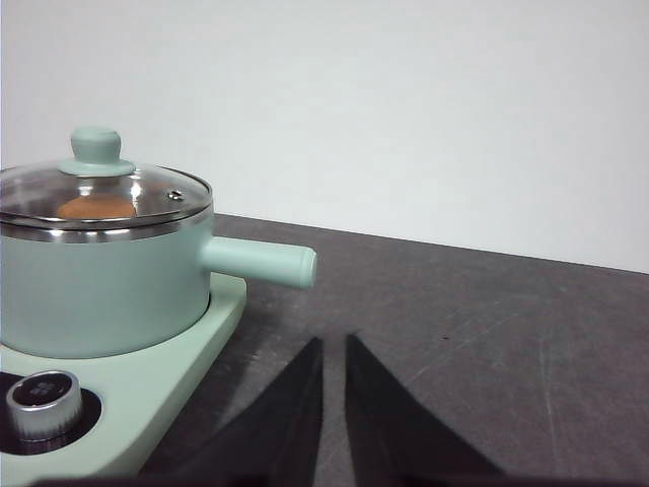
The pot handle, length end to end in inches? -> 3.3 inches
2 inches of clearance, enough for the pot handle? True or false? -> true
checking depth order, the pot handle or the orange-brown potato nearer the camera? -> the orange-brown potato
